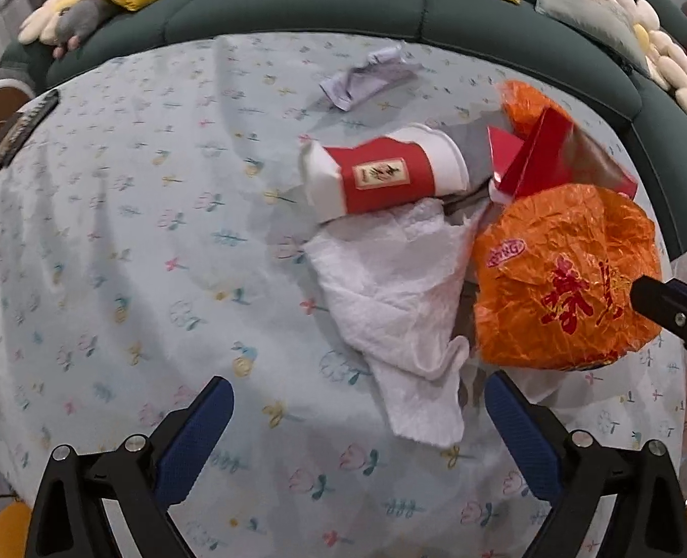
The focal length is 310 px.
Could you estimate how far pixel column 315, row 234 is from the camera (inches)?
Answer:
7.5in.
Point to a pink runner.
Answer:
Not in view.
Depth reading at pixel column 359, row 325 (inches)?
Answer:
6.2in.
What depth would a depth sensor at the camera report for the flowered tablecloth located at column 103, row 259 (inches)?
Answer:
7.2in.
